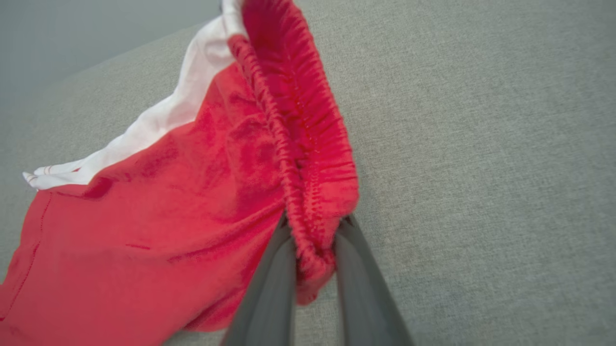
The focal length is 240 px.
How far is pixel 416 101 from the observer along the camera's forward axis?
0.168m

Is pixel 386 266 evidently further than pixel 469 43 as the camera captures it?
No

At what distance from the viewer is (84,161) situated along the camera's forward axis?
19.7 centimetres

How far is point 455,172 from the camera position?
0.473 ft

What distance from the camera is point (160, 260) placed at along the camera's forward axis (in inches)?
5.93

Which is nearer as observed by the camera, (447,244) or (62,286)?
(447,244)

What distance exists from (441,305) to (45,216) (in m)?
0.312

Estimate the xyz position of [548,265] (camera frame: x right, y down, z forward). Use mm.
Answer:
(127, 50, 118)

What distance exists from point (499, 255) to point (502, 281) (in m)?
0.013

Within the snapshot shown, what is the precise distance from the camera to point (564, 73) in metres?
0.153

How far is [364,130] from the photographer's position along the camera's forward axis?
0.167 metres

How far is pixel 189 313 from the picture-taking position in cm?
14.0

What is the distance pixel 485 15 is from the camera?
0.187m

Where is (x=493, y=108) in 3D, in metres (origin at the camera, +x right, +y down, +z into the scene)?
(0.124, -0.042, 0.154)

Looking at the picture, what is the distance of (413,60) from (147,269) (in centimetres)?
24.3

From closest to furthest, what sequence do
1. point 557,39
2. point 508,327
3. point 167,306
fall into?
point 508,327, point 167,306, point 557,39

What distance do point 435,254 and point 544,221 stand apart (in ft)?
0.204

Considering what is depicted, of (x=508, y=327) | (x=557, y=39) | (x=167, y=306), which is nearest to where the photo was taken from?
(x=508, y=327)

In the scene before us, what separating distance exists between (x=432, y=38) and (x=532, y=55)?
2.79 inches

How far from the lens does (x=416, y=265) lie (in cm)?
13.2

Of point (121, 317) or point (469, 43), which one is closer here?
point (121, 317)

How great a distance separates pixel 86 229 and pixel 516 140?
31.0 centimetres

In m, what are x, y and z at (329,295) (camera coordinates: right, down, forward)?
(0.013, 0.072, 0.135)
